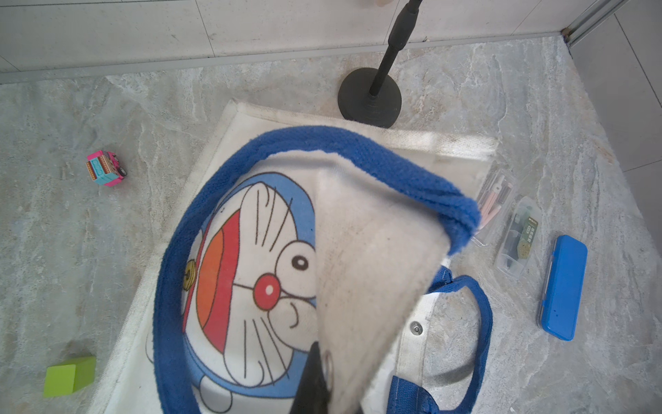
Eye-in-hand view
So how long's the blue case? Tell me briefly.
around 0.157 metres
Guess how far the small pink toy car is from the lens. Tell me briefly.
Approximately 0.305 metres.
